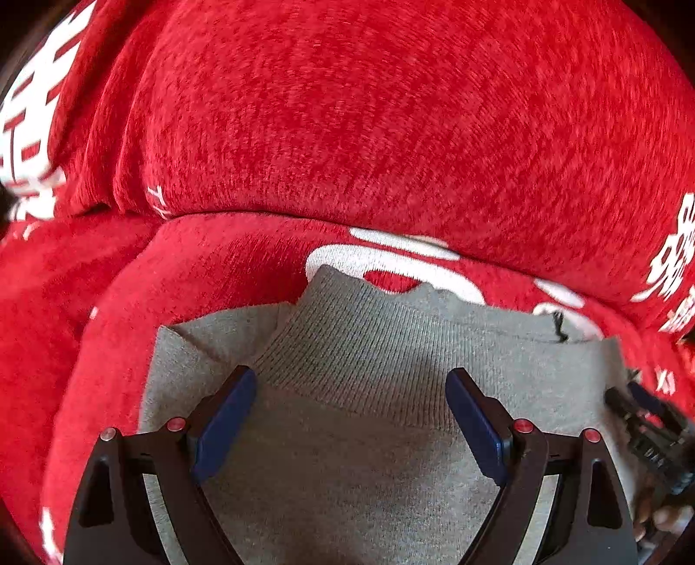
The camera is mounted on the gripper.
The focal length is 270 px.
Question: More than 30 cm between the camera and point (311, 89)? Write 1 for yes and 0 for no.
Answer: 0

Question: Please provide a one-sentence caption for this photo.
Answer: A grey ribbed fabric item lies on plush red fabric with white designs, with black and blue gripper fingers in the foreground.

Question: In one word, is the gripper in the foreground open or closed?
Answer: Open

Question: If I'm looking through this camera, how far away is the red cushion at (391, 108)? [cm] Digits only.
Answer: 12.0

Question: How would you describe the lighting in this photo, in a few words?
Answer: Bright and fairly even, with darker corners.

